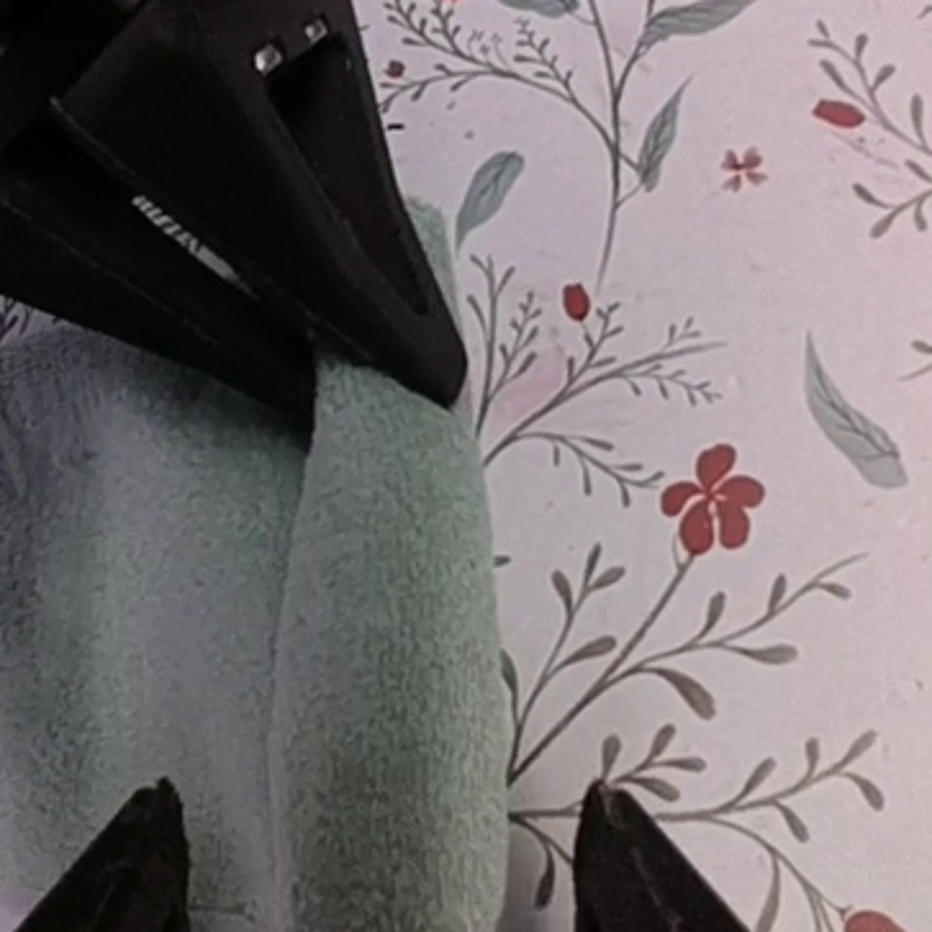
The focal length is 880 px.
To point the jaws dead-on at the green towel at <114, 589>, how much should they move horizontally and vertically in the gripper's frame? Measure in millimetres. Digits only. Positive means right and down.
-56, 27

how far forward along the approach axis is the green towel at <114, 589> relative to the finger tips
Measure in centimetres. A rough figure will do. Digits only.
8

